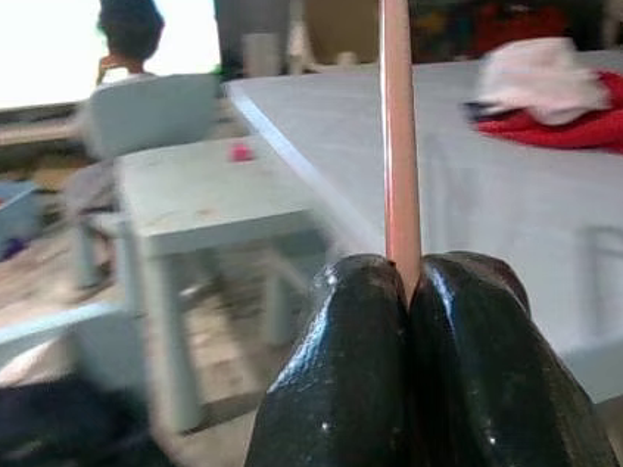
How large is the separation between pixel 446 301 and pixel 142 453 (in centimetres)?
42.7

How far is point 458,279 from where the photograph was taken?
0.244ft

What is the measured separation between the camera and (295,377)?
0.213 feet

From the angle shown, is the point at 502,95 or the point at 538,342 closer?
the point at 538,342

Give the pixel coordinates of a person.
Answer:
[125,24]

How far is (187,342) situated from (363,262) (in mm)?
1223

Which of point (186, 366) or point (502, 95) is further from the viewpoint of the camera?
point (186, 366)

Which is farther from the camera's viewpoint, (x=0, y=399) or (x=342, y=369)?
(x=0, y=399)

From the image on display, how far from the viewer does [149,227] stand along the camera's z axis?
1.136 m

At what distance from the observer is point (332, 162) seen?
1.912 feet

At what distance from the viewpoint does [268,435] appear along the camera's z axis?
0.201ft

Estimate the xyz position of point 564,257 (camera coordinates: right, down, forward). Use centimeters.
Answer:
(17.2, 1.6, 38.8)

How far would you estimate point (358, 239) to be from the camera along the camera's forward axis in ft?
1.506

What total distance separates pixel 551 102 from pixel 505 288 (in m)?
0.586

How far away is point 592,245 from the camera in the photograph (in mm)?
402

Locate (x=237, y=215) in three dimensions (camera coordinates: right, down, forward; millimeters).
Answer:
(-143, -34, 1180)

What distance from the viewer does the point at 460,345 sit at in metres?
0.065

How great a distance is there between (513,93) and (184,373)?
926 millimetres
